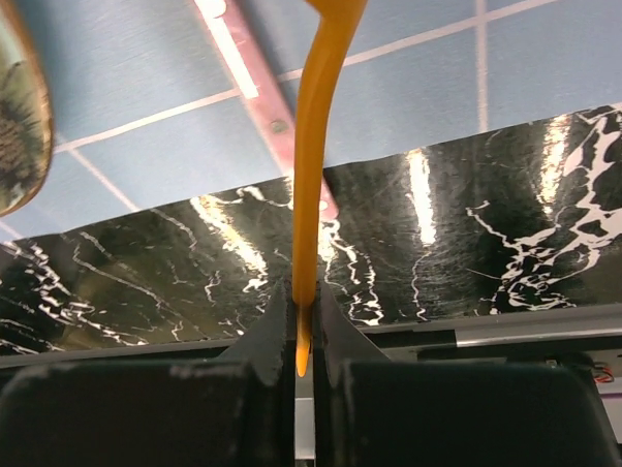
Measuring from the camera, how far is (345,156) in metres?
0.171

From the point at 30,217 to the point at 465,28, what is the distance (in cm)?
22.3

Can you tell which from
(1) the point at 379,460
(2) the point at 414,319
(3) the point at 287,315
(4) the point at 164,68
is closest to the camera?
(1) the point at 379,460

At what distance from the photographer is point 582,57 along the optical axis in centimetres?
13.2

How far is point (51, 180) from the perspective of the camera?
0.619 ft

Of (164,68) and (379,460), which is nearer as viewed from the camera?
(379,460)

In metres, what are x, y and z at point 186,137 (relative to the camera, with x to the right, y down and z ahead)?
(-0.051, -0.039, 0.166)

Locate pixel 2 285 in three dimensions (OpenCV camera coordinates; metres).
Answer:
(-0.217, 0.037, 0.280)

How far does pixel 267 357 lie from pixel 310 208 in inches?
1.31

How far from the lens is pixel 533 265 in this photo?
9.12 inches

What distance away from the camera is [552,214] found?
0.644ft

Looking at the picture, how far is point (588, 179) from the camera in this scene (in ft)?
0.578

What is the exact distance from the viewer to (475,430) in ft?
0.102

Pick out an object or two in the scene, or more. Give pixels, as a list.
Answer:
- orange spoon (321,142)

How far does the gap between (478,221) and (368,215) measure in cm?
5.6

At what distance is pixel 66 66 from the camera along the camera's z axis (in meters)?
0.142

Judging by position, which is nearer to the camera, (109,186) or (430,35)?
(430,35)

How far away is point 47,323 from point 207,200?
232 mm
